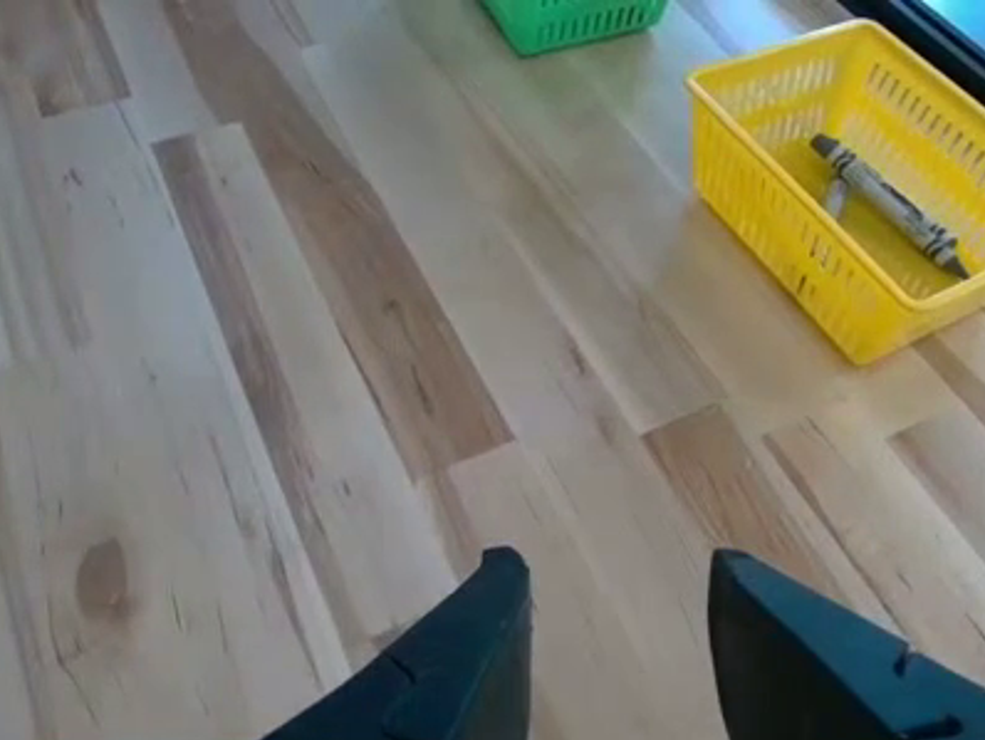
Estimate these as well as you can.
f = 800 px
Prompt: please estimate depth for the yellow bin at column 864, row 211
Use cm. No need to be exact. Format: JSON
Response: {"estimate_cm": 39}

Prompt: My hand camera: how far up or down to the yellow bin at column 864, row 211 from my aim in cm? No need to be exact. Format: JSON Use signs: + is down.
Response: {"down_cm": -3}

Prompt: The gripper needs to line up with the yellow bin at column 864, row 211; what side-to-side move does that take in cm? No need to be exact. Format: JSON Count left as positive.
Response: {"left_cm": -14}

